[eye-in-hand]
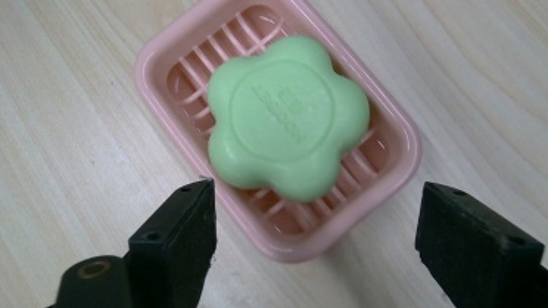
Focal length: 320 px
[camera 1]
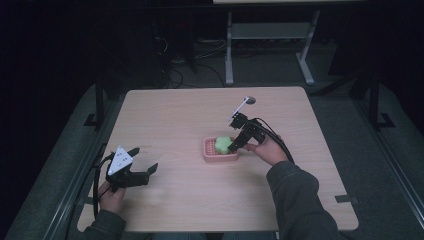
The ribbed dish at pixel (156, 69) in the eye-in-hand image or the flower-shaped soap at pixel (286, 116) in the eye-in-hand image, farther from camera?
ribbed dish

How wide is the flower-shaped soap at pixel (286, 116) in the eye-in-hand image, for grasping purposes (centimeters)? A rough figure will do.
6

